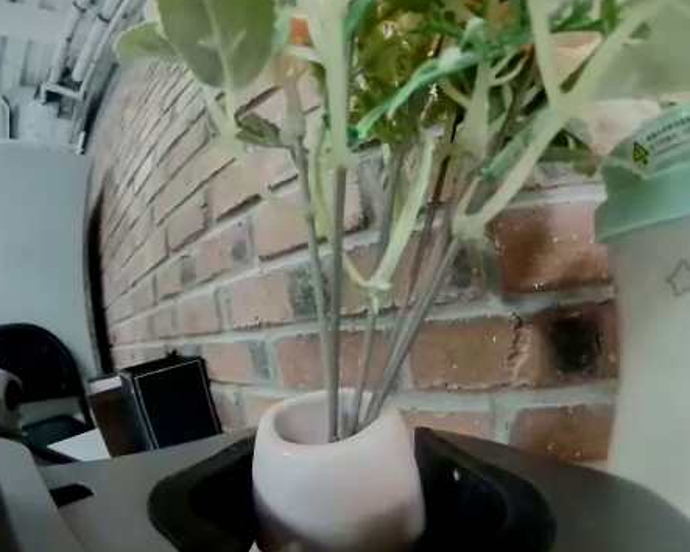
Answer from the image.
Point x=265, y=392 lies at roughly 202 mm from the camera.
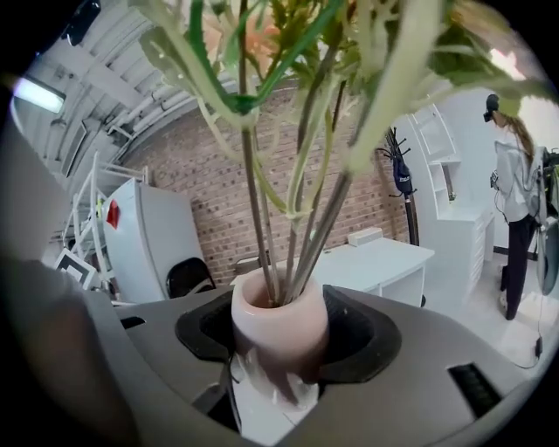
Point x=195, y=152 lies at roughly 1060 mm from the camera.
